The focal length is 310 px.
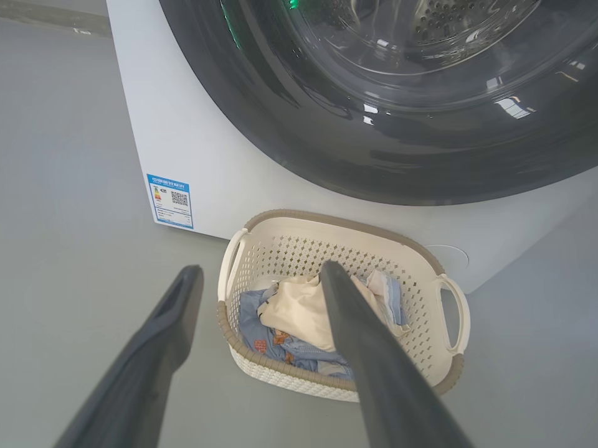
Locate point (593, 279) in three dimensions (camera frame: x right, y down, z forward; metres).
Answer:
(0.624, 0.117, 0.684)

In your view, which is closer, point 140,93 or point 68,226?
point 140,93

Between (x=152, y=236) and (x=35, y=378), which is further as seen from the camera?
(x=152, y=236)

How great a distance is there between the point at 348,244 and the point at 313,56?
264 millimetres

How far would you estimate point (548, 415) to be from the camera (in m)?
0.47

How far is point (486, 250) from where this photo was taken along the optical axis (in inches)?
18.49

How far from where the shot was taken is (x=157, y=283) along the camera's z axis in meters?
0.47

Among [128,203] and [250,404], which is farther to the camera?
[128,203]

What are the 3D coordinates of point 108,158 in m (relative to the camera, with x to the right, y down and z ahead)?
(-0.404, -0.140, 0.615)

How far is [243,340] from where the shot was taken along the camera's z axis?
1.396 ft

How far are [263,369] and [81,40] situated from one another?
1.15m

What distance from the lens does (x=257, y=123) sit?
315 mm

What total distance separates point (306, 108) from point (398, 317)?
311mm

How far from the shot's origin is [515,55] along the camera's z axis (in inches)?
11.53

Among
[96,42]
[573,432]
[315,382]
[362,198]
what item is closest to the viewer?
[315,382]

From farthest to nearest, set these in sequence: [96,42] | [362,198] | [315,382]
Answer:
[96,42]
[362,198]
[315,382]

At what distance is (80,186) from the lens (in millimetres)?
552

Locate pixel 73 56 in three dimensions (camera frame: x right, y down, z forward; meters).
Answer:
(-0.669, -0.500, 0.831)

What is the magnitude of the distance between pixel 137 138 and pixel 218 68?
0.17m

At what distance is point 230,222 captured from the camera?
0.49 m

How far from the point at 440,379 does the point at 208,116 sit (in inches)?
15.36

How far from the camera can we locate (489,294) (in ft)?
1.95

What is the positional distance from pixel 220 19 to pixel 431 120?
22.3cm
